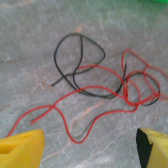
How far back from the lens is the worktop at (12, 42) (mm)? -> 252 millimetres
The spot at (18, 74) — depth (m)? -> 0.246 metres
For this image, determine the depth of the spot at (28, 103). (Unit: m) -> 0.242 metres
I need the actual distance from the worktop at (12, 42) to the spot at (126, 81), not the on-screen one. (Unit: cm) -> 25.0 centimetres
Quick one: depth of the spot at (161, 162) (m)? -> 0.060 metres
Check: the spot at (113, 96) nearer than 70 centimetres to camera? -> yes
